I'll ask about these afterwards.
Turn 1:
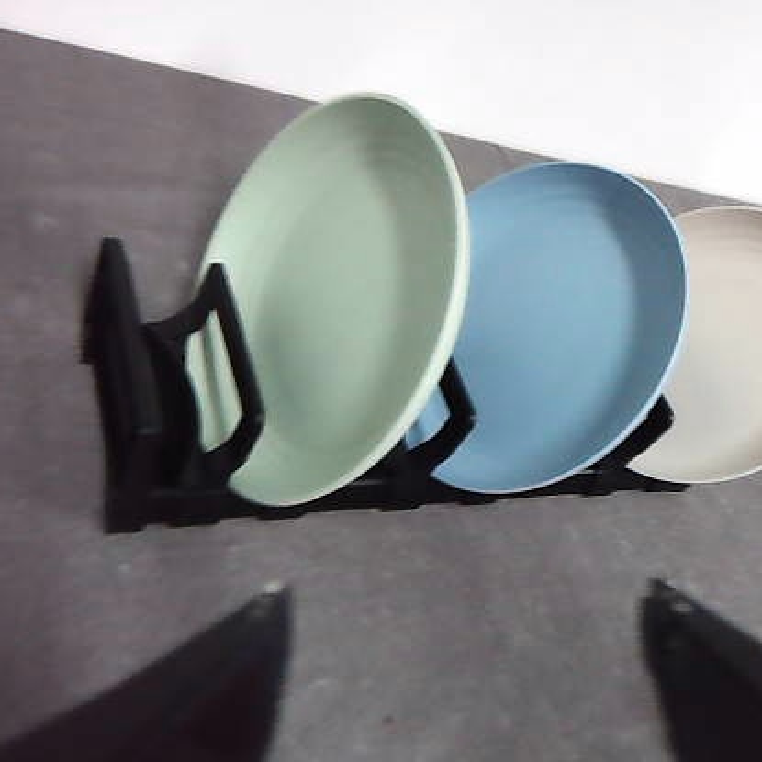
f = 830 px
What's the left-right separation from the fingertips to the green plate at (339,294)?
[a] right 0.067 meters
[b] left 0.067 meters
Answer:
b
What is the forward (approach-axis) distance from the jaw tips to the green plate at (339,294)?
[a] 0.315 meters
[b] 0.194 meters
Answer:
a
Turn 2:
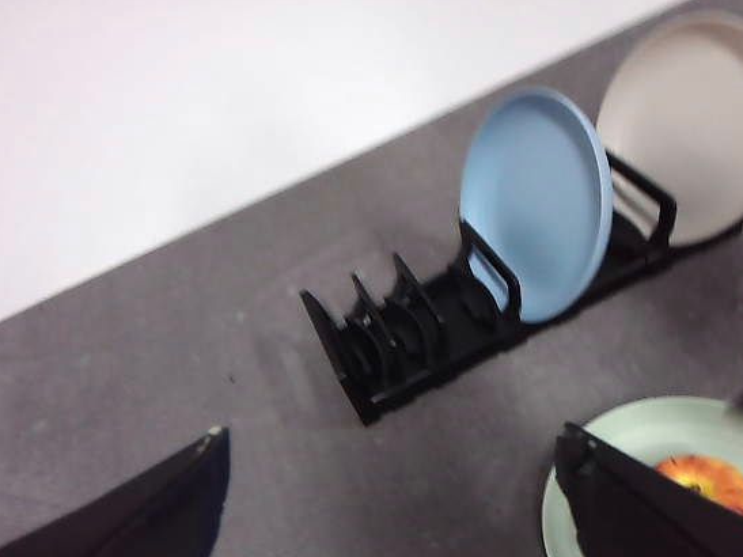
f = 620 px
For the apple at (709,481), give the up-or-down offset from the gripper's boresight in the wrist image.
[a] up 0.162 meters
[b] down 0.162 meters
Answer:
b
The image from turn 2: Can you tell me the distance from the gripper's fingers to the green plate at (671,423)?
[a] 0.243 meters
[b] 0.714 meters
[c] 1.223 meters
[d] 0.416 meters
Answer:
d
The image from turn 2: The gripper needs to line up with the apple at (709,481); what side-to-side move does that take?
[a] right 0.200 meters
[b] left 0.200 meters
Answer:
a
